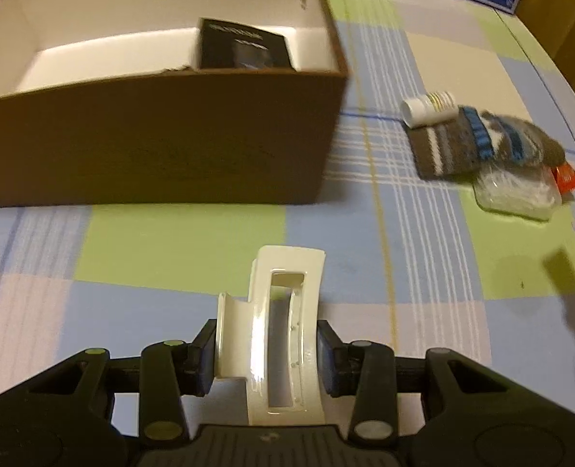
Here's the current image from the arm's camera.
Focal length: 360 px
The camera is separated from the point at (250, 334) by 5.5 inches.
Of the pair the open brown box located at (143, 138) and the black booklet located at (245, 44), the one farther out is the black booklet.
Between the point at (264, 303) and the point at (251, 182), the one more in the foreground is the point at (264, 303).
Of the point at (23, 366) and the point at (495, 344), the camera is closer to the point at (23, 366).
